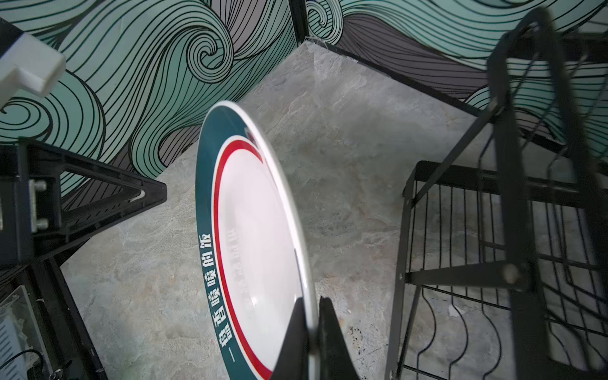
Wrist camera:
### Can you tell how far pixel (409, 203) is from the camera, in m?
Depth: 0.304 m.

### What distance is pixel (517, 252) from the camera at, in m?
0.098 m or so.

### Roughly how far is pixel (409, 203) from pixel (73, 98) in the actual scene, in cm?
Estimated: 54.9 cm.

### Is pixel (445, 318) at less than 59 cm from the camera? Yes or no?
yes

